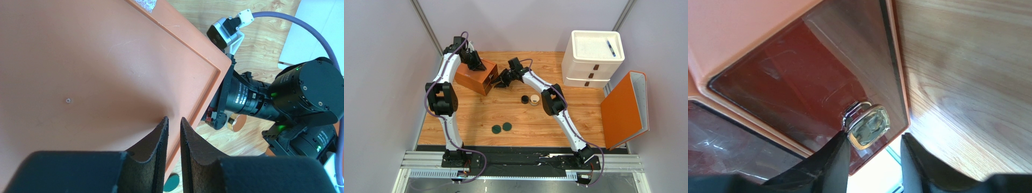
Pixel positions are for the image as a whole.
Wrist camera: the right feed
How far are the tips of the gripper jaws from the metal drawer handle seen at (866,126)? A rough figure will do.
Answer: about 2 centimetres
